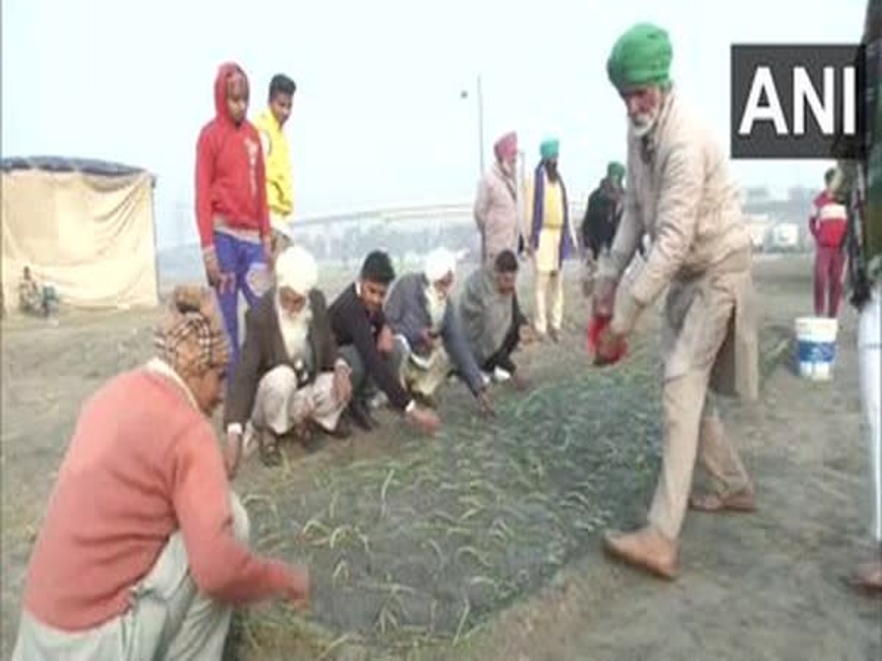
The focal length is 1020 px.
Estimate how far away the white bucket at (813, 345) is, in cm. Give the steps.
Edges: (816, 316), (816, 381)
Real size: about 38.0 cm
Size in the image = 381 - 316 = 65 px
Depth = focal length * real size / size in the image = 1020 * 38.0 / 65 = 596.3 cm
